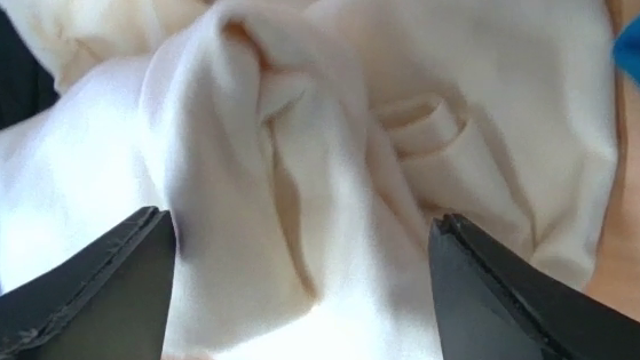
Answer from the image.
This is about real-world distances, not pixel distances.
The spot at pixel (263, 317) and the spot at pixel (235, 146): distance?
3.9 cm
Farther one, the spot at pixel (457, 279) or the spot at pixel (235, 146)?
The spot at pixel (235, 146)
Estimate the real-world distance between the spot at pixel (329, 293) and the spot at pixel (137, 172).
5.1 cm
How far does the spot at pixel (137, 172) lie from the point of view of this shot?
16.7 cm
Can you measure the spot at pixel (457, 279) to the spot at pixel (39, 87)?
36.8 cm
Depth estimate for the spot at pixel (290, 286), please.
16.1 cm
Compute the depth of the spot at pixel (329, 293) in camera coordinates.
16.1 cm
